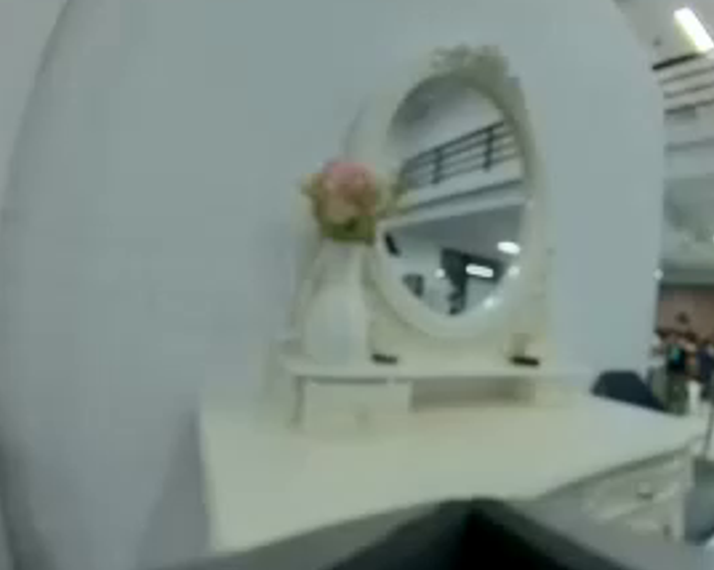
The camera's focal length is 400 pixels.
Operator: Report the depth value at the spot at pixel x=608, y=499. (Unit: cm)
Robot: 51.4
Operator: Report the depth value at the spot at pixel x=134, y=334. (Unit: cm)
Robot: 65.2
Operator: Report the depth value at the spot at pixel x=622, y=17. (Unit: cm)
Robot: 119.2
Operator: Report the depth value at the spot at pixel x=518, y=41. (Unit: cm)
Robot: 96.0
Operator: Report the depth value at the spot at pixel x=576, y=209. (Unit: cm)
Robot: 106.1
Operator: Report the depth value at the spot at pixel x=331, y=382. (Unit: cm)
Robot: 61.5
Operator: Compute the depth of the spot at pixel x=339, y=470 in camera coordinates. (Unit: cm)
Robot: 45.6
